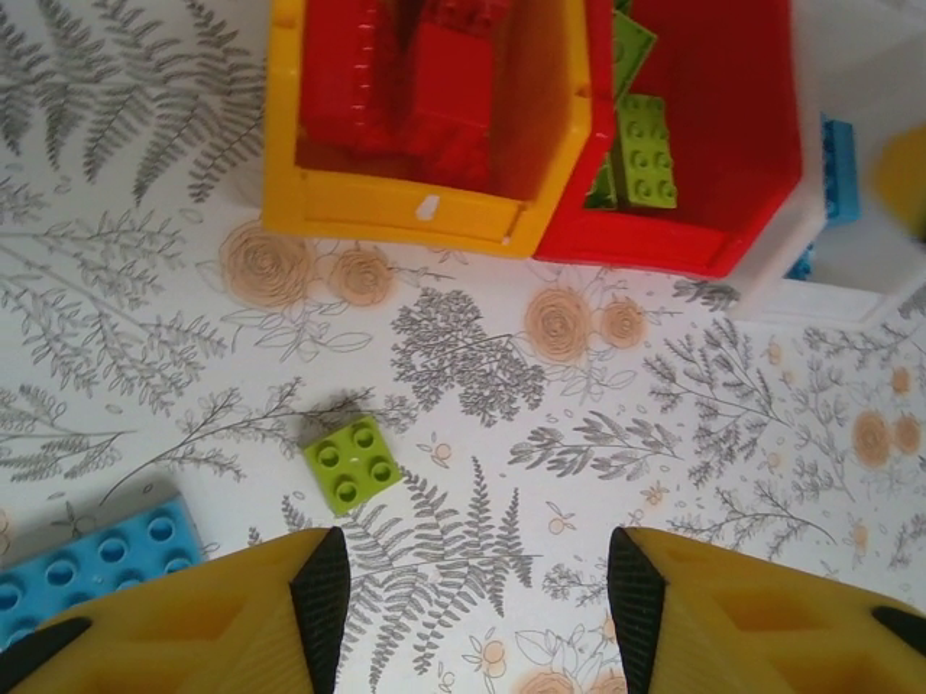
Give the depth of the yellow-orange container @ x=420, y=221 relative to the camera. Somewhere near 24.0 cm.
Give the depth of the small square lime green lego @ x=352, y=463 relative to the camera. Somewhere near 23.2 cm.
Give the depth of the light blue lego @ x=96, y=557 relative to the camera. Somewhere near 19.6 cm.
Give the depth of the flowered worktop @ x=753, y=477 relative to the camera. Somewhere near 34.3 cm.
Give the depth of the red container @ x=695, y=249 relative to the camera. Somewhere near 29.2 cm.
Would you mind estimating how wide the small square lime green lego @ x=352, y=463 is? I'd put it at 3.1 cm.
Estimate the true distance between the light blue lego @ x=96, y=557 and the yellow-orange container @ x=420, y=221. I'd say 17.4 cm.
